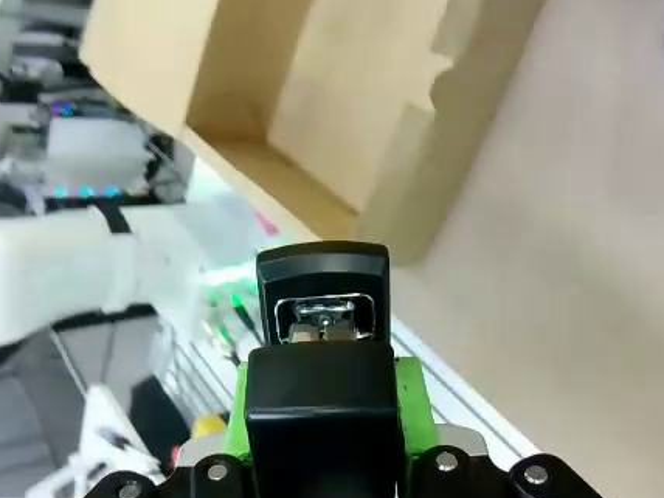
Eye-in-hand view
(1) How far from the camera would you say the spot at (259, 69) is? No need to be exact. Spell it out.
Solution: Four hundred twenty-one millimetres
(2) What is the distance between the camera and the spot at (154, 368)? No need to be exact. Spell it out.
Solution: Nine hundred forty-four millimetres
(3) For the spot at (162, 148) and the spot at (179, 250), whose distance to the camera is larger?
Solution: The spot at (162, 148)
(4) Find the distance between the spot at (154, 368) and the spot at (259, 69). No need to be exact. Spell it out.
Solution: Six hundred eighty millimetres
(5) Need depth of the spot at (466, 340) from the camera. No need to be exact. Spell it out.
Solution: Three hundred fifty-four millimetres
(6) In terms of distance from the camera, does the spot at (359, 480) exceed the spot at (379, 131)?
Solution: No
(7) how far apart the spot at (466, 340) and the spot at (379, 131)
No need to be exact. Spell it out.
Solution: One hundred fifty-four millimetres
